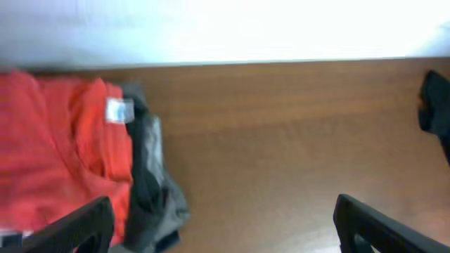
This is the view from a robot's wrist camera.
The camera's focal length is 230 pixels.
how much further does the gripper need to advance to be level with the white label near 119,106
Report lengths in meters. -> 0.217 m
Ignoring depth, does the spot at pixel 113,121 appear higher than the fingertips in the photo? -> yes
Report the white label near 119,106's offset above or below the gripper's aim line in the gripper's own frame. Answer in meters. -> 0.038 m down
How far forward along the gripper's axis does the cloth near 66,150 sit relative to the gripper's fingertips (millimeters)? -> 170 mm
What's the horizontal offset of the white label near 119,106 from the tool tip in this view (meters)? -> 0.143 m to the left
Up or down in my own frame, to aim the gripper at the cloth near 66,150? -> down
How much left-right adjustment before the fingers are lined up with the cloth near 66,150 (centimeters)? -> 19.9 cm to the left
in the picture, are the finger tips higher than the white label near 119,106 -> no
